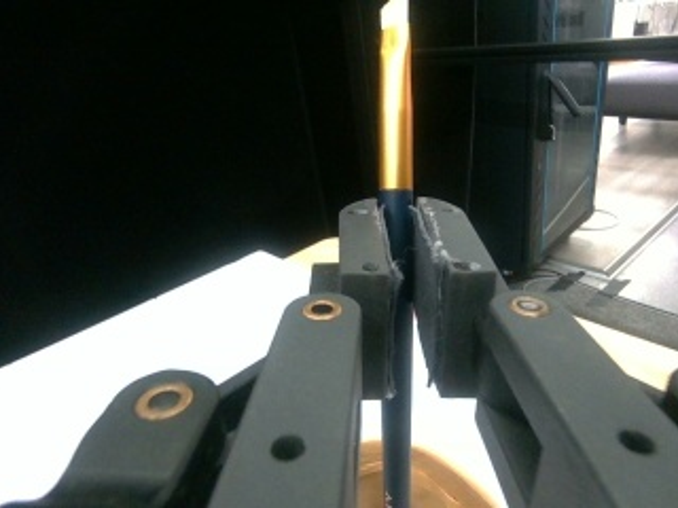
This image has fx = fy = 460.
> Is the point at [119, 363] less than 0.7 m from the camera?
yes
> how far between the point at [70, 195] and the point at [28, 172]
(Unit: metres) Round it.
0.06 m
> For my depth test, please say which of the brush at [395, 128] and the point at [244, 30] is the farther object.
the point at [244, 30]
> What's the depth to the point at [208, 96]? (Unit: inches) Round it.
31 in
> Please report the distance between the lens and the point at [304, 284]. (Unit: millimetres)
445 mm
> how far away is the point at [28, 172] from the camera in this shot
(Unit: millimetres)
629 mm
